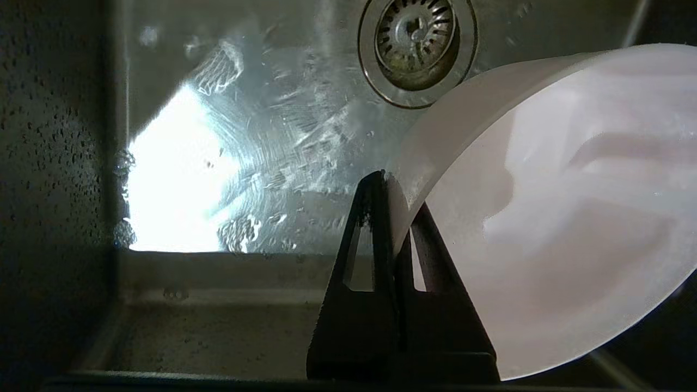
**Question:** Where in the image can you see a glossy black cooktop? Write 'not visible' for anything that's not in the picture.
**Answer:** not visible

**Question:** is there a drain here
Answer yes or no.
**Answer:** Yes.

